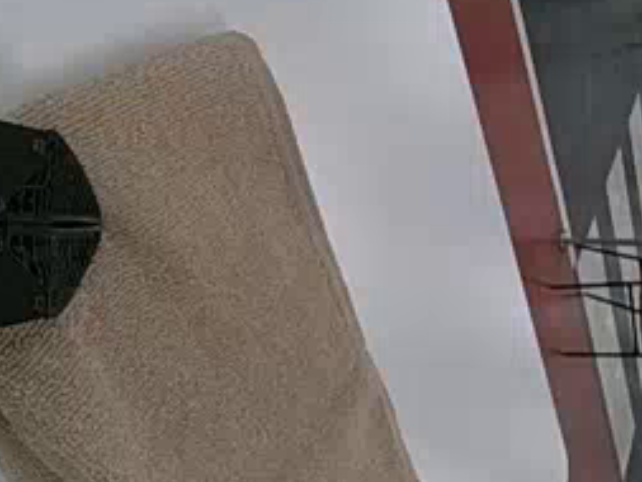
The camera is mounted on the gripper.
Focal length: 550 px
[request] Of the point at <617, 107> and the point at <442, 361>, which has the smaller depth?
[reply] the point at <442, 361>
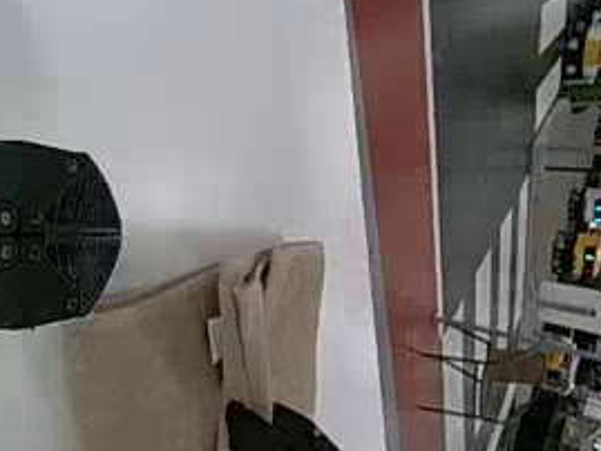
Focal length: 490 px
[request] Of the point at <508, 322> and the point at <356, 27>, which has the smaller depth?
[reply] the point at <356, 27>
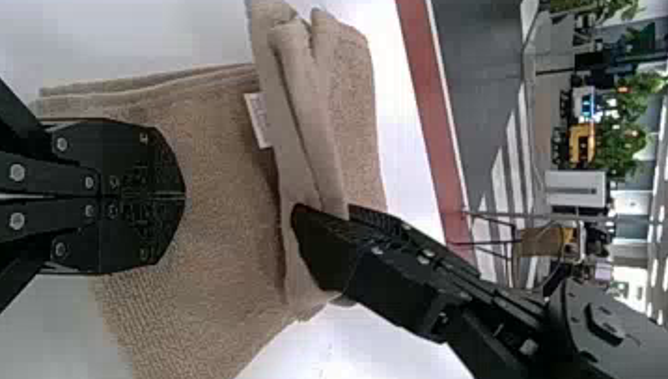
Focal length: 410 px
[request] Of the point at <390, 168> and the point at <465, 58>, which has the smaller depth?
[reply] the point at <390, 168>
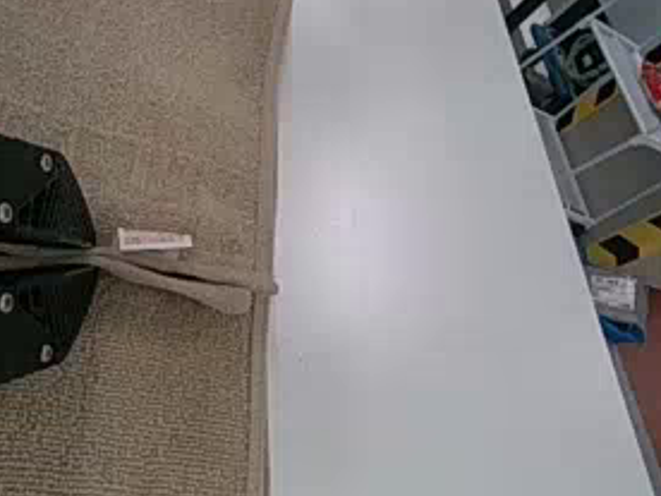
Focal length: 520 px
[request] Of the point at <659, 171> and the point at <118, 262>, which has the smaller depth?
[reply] the point at <118, 262>
